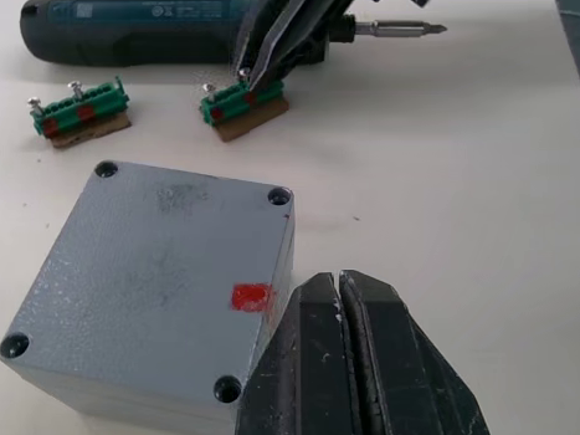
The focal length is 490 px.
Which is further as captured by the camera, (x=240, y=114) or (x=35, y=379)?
(x=240, y=114)

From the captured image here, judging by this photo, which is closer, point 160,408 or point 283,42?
point 160,408

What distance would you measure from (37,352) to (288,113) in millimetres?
179

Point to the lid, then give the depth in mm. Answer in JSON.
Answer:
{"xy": [159, 256], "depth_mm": 148}

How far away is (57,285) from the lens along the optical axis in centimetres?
14.1

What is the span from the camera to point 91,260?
0.478 feet

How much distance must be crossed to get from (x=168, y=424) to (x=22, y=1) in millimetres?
299

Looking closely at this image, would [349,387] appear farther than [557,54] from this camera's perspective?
No

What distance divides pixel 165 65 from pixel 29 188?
104 mm

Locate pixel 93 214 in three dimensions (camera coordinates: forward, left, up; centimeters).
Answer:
(15.6, 6.3, 0.1)

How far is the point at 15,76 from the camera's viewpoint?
280 millimetres

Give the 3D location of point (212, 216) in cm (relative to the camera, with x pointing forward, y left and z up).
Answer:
(15.7, 2.5, 0.0)

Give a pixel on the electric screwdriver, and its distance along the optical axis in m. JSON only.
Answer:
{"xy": [147, 11], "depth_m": 0.258}

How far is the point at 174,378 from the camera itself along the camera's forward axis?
0.125m

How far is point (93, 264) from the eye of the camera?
145mm

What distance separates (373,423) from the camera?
6.0 cm

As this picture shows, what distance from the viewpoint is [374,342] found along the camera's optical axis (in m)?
0.069

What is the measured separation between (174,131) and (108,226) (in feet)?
0.375

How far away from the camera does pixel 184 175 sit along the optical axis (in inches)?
6.56
